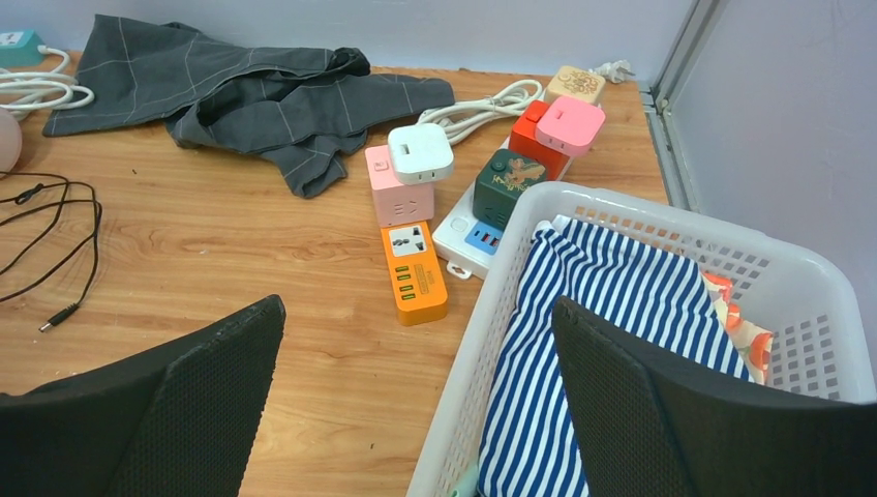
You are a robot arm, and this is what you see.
**Question:** Looking at the image, is the white basket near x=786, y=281 situated on the gripper's left or right? Return JSON.
**Answer:** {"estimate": "right"}

**Question:** In this wrist-cam shot, is the red cube near x=528, y=129 right of the fingers? Return JSON.
**Answer:** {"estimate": true}

**Question:** Compare the white cube adapter and the beige cube near x=575, y=83: which is nearer the fingertips? Return JSON.
**Answer:** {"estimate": "white cube adapter"}

**Question:** From the jaws, how far left or right is the dark green cube near x=509, y=181? In mm, please. Return JSON. Use signs: + is left.
**Answer:** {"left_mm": -76}

**Question:** Relative to the TCP, is the white power strip near x=460, y=233 off to the right? Return JSON.
**Answer:** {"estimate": true}

**Question:** Which do the jaws come closer to, the orange power strip near x=415, y=274 or the pink-topped cube near x=570, y=125? Return JSON.
**Answer:** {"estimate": "orange power strip"}

**Question:** Camera view: the pink cube plug left or right of the gripper? Return JSON.
**Answer:** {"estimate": "left"}

